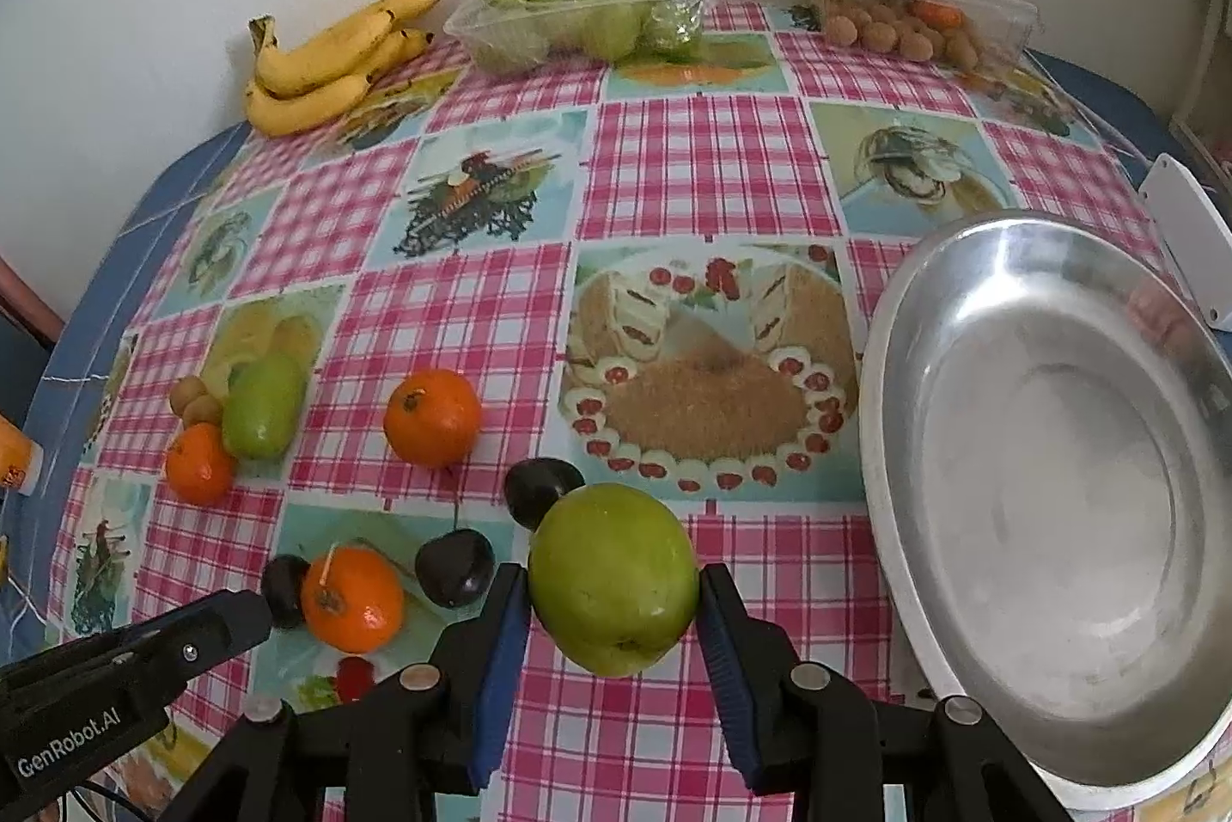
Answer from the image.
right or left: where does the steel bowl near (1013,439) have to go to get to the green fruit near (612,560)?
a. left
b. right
a.
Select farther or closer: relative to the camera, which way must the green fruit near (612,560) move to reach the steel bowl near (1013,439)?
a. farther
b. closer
a.
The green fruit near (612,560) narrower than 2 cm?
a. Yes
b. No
b.
